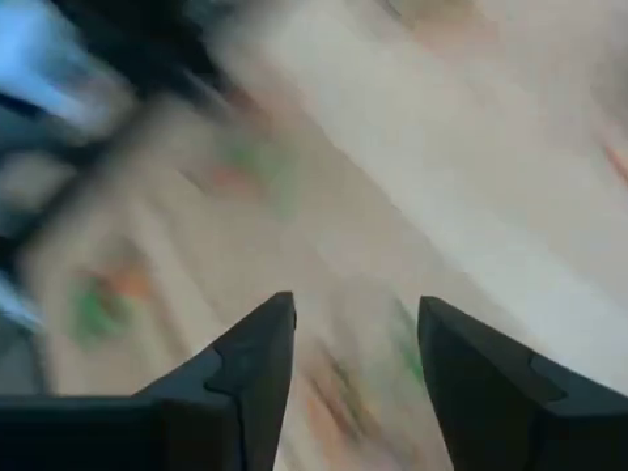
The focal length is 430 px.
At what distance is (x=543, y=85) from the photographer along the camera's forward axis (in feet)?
1.063

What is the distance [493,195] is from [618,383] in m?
0.143

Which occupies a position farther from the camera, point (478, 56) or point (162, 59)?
point (478, 56)

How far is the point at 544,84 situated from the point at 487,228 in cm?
12.4

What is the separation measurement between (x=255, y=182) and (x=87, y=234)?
26.9 cm

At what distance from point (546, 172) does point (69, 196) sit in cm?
58.9

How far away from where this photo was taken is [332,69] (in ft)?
1.449

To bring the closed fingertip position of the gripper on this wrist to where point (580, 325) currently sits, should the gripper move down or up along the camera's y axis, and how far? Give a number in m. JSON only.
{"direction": "down", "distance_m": 0.036}

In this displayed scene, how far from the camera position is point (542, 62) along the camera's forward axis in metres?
0.331

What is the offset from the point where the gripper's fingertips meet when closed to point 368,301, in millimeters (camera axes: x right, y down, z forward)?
(31, 33, 224)

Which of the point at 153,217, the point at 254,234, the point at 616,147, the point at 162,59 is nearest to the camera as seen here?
the point at 616,147

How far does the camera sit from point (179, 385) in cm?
6.1

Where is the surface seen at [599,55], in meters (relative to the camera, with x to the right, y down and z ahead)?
(0.212, -0.133, 0.311)

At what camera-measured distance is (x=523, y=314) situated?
0.276 metres

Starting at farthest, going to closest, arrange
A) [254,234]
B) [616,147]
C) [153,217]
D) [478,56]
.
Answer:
[153,217], [254,234], [478,56], [616,147]

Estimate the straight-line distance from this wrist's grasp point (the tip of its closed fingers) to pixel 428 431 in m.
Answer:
0.211

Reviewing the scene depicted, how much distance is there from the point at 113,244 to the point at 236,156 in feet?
0.642

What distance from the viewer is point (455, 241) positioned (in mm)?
315

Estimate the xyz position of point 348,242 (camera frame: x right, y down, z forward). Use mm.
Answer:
(29, 6, 360)

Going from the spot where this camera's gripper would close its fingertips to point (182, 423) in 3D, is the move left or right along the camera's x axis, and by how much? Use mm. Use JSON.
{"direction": "left", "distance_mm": 24}

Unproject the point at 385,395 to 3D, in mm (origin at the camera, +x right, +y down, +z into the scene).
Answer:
(51, 114, 301)

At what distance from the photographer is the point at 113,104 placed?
577 millimetres

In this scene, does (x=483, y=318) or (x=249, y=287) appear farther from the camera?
(x=249, y=287)

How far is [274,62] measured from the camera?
0.493m

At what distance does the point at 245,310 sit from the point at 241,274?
0.121 ft

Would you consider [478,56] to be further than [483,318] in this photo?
Yes

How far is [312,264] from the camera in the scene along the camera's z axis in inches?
14.59
